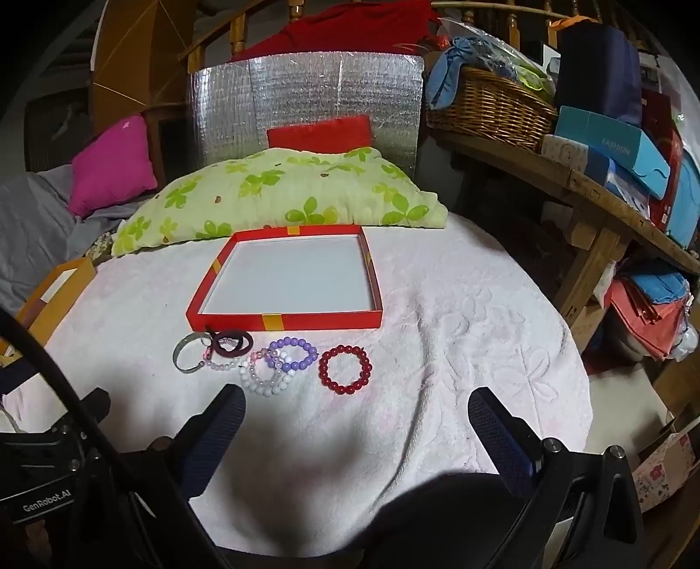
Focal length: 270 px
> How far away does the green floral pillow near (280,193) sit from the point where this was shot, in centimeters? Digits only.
55.0
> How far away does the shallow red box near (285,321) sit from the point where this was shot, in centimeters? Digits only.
33.1
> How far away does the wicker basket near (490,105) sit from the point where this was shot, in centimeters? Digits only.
51.3
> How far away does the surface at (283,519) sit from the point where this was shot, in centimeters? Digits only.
17.7
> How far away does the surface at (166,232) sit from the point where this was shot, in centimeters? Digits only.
53.1
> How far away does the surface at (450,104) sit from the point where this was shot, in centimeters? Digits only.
55.4
